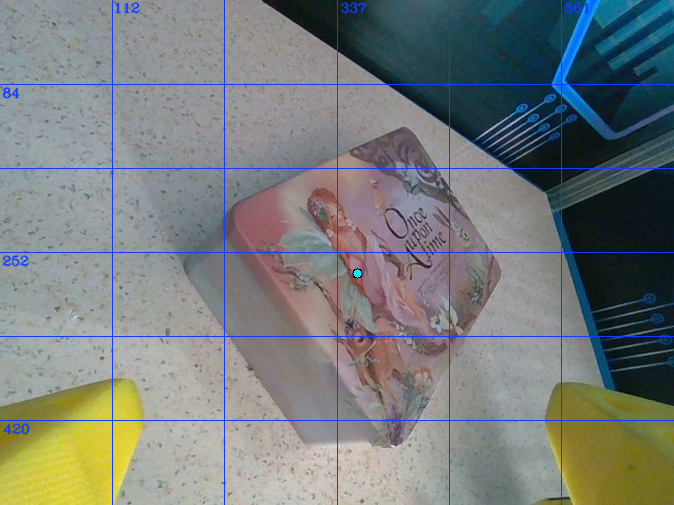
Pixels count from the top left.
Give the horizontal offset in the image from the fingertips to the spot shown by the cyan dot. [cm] right by 1 centimetre
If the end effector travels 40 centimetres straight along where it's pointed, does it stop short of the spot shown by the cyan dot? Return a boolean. false
